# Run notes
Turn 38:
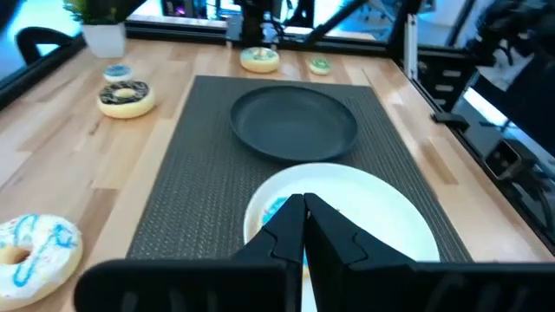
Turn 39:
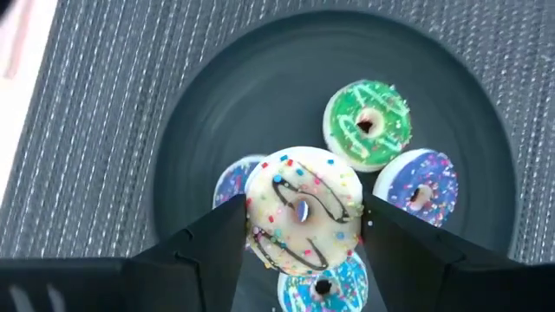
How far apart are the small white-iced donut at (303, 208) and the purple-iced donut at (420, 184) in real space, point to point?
approximately 8.0 cm

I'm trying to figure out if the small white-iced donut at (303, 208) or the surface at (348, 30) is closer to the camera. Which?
the small white-iced donut at (303, 208)

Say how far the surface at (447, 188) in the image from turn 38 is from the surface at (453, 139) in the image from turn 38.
approximately 13.5 cm

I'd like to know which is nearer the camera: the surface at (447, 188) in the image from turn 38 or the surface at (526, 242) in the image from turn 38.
the surface at (526, 242) in the image from turn 38

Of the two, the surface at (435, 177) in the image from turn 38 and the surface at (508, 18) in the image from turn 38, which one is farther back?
the surface at (508, 18) in the image from turn 38

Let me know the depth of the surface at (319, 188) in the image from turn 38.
approximately 34.5 cm

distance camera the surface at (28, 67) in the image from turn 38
approximately 48.9 cm

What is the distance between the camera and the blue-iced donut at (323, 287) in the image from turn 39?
approximately 14.4 cm

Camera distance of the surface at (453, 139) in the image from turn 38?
approximately 47.3 cm

